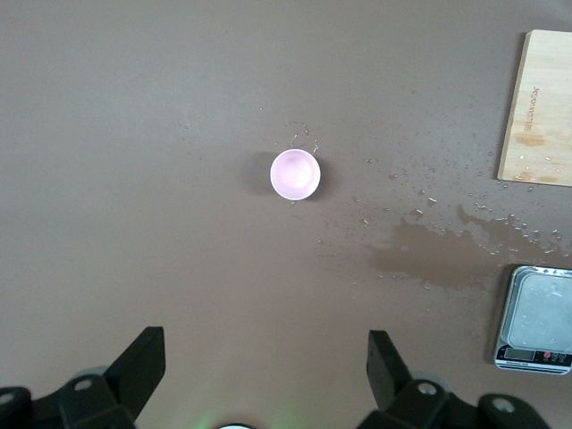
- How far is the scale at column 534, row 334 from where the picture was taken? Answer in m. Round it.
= 0.61
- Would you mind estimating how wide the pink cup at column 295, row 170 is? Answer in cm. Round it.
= 8
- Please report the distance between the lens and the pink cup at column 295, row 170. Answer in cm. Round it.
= 54
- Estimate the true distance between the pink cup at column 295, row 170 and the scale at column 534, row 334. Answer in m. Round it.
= 0.52
